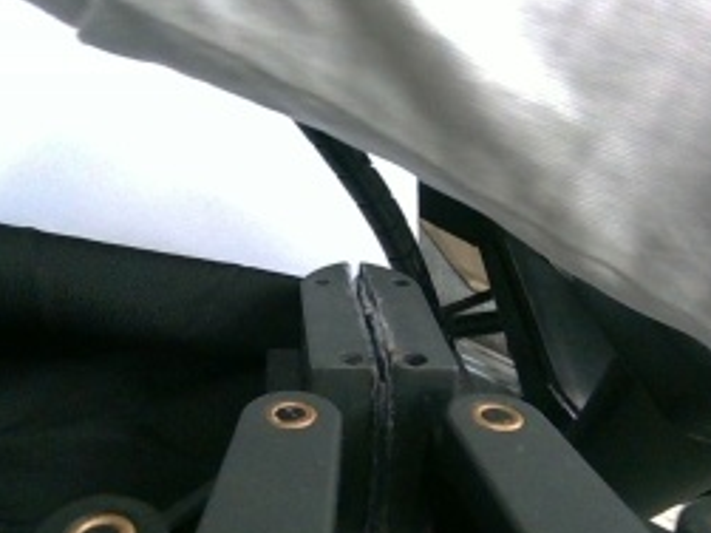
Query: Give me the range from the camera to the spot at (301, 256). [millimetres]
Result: 221 mm
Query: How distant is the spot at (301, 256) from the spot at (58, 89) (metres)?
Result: 0.103 m
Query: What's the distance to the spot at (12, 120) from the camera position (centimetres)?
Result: 18.4 cm
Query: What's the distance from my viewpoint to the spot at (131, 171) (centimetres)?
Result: 20.0 cm
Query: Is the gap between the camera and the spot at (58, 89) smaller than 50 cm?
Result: yes
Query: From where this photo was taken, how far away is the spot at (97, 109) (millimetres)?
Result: 211 mm
